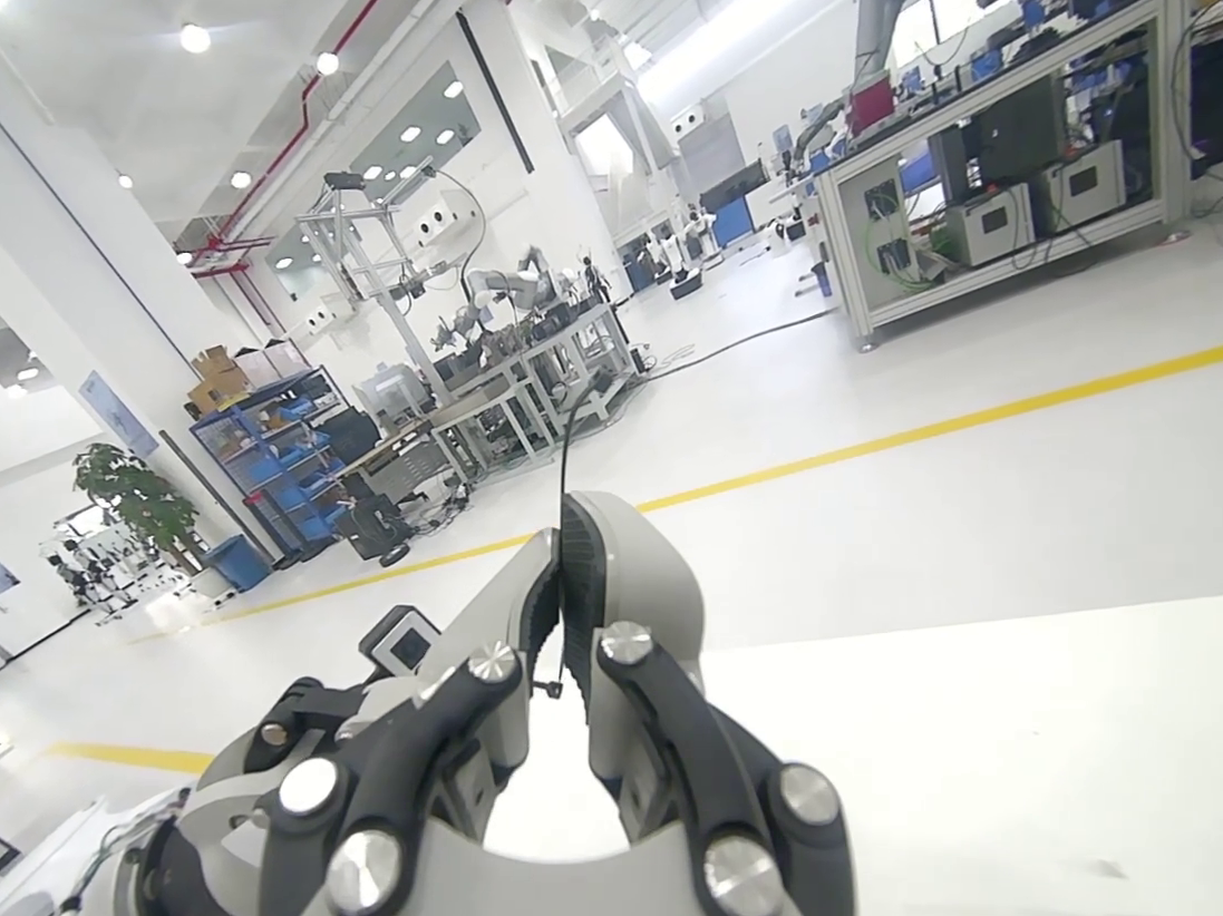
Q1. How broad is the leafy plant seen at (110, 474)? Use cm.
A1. 55 cm, roughly.

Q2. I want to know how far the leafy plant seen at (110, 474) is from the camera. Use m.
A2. I'd estimate 4.53 m.

